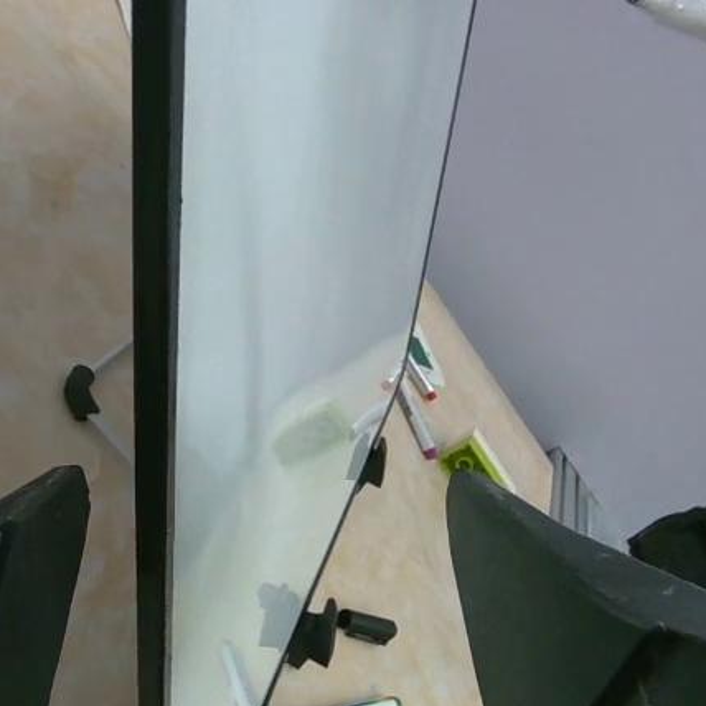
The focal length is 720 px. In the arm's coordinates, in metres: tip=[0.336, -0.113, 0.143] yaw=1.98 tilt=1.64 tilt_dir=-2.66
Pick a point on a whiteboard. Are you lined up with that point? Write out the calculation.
Whiteboard: at (319, 81)
Where the gripper would land if lowered straight down: (226, 510)
Offset right in the picture ~ -0.033 m, ignoring height (the point only appears right of the landing spot because of the viewpoint)
Offset up in the picture ~ 0.063 m
Picture right, in the arm's axes = (cos(yaw), sin(yaw)) = (cos(1.98), sin(1.98)) = (-0.398, 0.917)
Picture up, in the arm's axes = (-sin(yaw), cos(yaw)) = (-0.917, -0.398)
Move = offset right * picture right + offset up * picture up = -0.033 * (-0.398, 0.917) + 0.063 * (-0.917, -0.398) = (-0.045, -0.055) m
Goal = tip + move = (0.336, -0.113) + (-0.045, -0.055) = (0.291, -0.168) m
Distance to move = sqrt((-0.045)**2 + (-0.055)**2) = 0.071 m
Lined up (within 0.02 m)? 0.071 >= 0.02, so no
